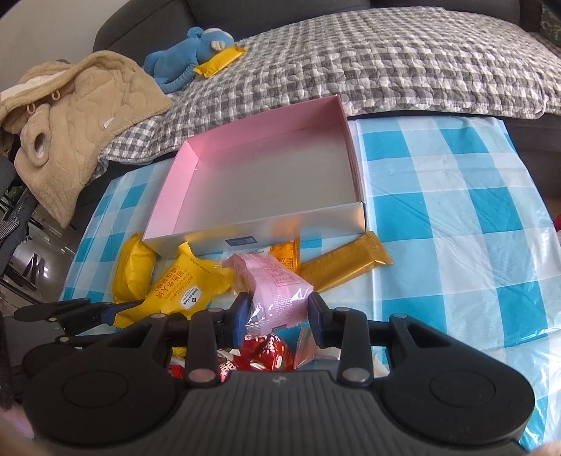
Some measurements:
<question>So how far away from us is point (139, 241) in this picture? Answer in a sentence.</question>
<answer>From the viewpoint of this photo, point (139, 241) is 30.3cm away.</answer>
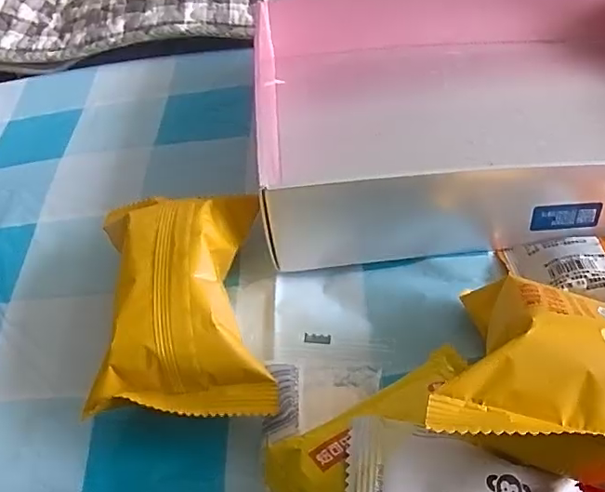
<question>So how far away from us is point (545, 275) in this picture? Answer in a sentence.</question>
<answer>From the viewpoint of this photo, point (545, 275) is 26.9cm away.</answer>
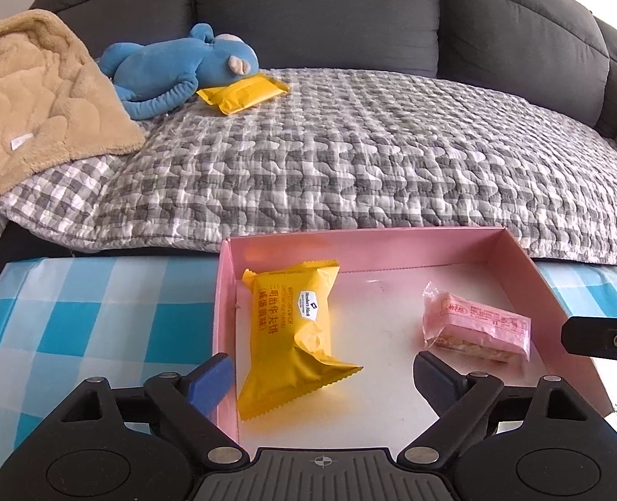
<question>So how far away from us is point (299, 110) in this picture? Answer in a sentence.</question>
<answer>From the viewpoint of this photo, point (299, 110) is 43.6cm away.</answer>
